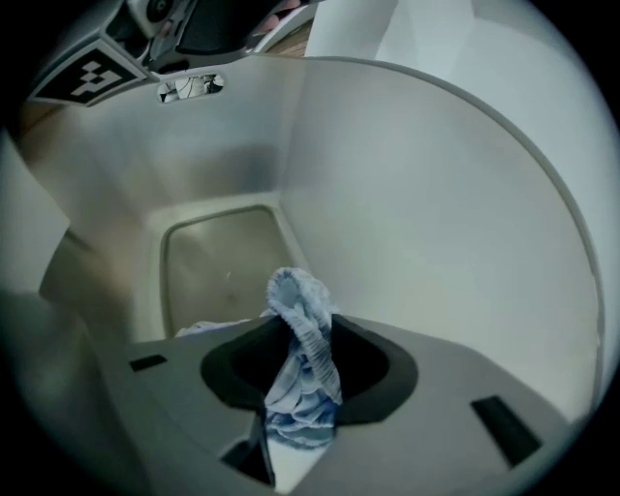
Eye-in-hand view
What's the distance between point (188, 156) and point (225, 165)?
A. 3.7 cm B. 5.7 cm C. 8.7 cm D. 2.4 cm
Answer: B.
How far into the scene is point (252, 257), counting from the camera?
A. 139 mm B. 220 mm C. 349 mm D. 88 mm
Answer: B.
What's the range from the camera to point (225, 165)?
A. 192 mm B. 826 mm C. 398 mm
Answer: A.
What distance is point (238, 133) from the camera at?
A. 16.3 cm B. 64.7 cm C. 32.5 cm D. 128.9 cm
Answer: A.
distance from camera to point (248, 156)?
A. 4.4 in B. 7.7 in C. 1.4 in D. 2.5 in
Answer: B.
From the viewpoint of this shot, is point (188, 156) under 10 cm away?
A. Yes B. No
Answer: B.
